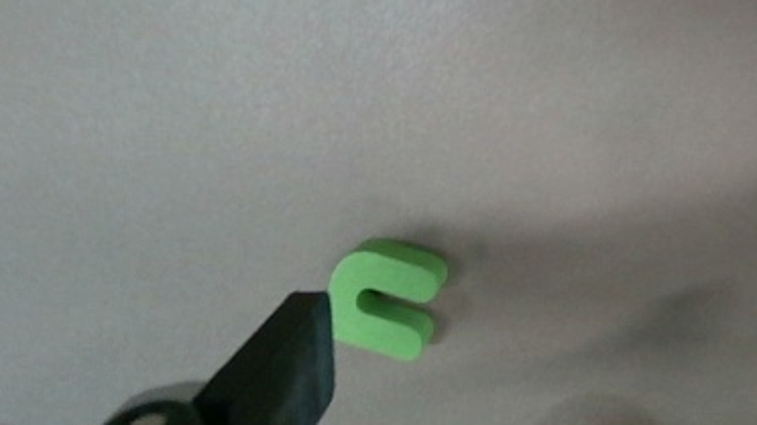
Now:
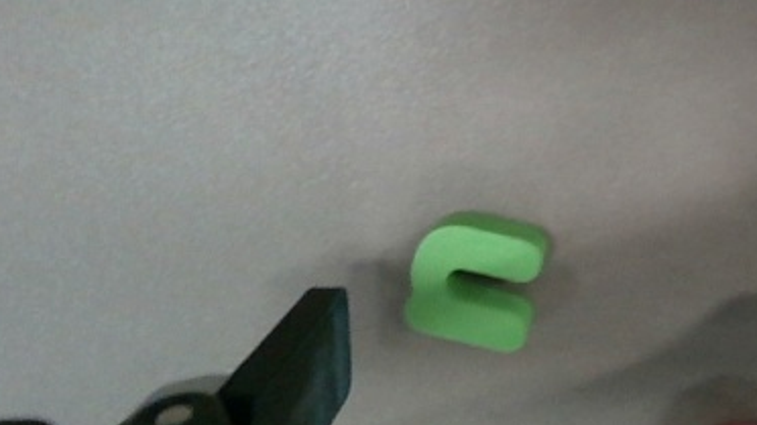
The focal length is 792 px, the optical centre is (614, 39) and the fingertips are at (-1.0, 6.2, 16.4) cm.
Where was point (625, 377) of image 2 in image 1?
[517, 384]
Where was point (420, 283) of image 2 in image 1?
[335, 298]
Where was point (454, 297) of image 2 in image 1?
[365, 311]
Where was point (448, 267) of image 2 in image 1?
[359, 286]
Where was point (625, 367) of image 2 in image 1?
[520, 373]
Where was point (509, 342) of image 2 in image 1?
[408, 352]
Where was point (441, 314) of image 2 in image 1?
[352, 325]
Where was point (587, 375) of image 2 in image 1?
[478, 381]
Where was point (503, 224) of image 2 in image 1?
[410, 251]
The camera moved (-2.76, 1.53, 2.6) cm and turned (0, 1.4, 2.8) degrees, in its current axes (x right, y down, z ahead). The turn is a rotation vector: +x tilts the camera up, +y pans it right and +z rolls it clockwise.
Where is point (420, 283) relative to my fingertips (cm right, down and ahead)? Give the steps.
Same point in image 1: (335, 298)
Lens distortion: small
With the camera's turn undone = (335, 298) rotated by (0, -1.4, -2.8) degrees = (326, 314)
Parallax in x = 326 - 420 = -94 px
Pixels from centre = 326 - 614 = -288 px
Depth = (focal length · move right - pixels from centre · move ahead) / parallax = (792 · (-2.76) - (-288) · 2.6) / (-94) = (-2185.92 - (-748.8)) / (-94) = -1437.12 / (-94) = 15.3 cm
Right of the camera = (x - centre x) · depth / focal length = (420 - 614) · 15.3 / 792 = -3.7 cm
Down from the camera = (y - centre y) · depth / focal length = (283 - 39) · 15.3 / 792 = 4.7 cm
Offset = (right, down, depth) - fingertips = (-3.7, 4.7, 15.3) - (-1.0, 6.2, 16.4) = (-2.7, -1.5, -1.1) cm
Between the fingers? maybe
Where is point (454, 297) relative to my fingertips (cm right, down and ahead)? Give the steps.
Same point in image 1: (365, 311)
Lens distortion: small
With the camera's turn undone = (365, 311) rotated by (0, -1.4, -2.8) degrees = (357, 326)
Parallax in x = 357 - 454 = -97 px
Pixels from centre = 357 - 614 = -257 px
Depth = (focal length · move right - pixels from centre · move ahead) / parallax = (792 · (-2.76) - (-257) · 2.6) / (-97) = (-2185.92 - (-668.2)) / (-97) = -1517.72 / (-97) = 15.6 cm
Right of the camera = (x - centre x) · depth / focal length = (454 - 614) · 15.6 / 792 = -3.2 cm
Down from the camera = (y - centre y) · depth / focal length = (297 - 39) · 15.6 / 792 = 5.1 cm
Offset = (right, down, depth) - fingertips = (-3.2, 5.1, 15.6) - (-1.0, 6.2, 16.4) = (-2.2, -1.1, -0.8) cm
Between the fingers? maybe
